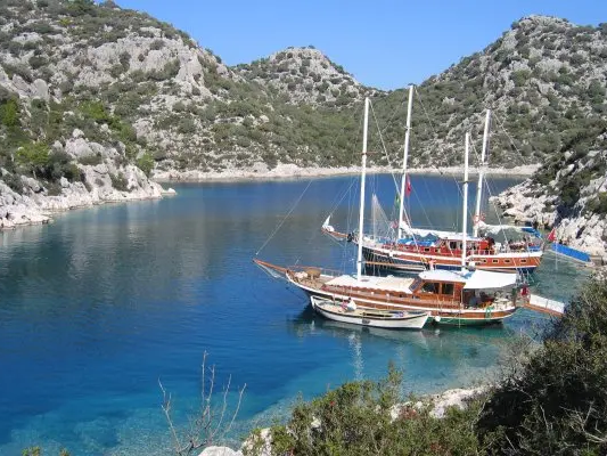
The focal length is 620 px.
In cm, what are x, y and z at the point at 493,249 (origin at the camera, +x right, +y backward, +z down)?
(1314, -4245, 146)

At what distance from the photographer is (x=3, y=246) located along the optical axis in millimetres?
49095

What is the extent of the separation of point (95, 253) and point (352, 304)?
25.0 meters

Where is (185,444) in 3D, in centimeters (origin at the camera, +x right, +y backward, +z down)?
(-359, -1868, 654)

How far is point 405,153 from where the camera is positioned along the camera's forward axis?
4445cm

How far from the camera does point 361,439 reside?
1097cm

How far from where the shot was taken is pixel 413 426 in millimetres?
11198

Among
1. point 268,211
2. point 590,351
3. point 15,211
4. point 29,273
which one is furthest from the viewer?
point 268,211

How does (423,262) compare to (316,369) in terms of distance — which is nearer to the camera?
(316,369)

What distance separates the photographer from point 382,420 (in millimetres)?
11334

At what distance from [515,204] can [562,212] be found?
1400 centimetres

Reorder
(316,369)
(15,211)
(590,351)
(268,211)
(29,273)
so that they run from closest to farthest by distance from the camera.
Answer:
(590,351), (316,369), (29,273), (15,211), (268,211)

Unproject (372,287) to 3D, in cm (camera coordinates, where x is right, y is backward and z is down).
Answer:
(360, -3184, 310)

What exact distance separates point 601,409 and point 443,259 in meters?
31.1

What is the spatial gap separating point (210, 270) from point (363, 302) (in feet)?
49.3

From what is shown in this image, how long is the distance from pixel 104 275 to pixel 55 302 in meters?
6.57

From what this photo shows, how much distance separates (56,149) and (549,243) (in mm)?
60651

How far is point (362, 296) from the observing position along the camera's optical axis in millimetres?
31137

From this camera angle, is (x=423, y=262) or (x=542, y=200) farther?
(x=542, y=200)

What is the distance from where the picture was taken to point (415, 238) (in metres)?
44.8

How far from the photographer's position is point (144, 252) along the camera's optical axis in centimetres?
4830

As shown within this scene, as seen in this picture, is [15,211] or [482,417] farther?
[15,211]

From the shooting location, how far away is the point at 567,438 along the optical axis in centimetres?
1067
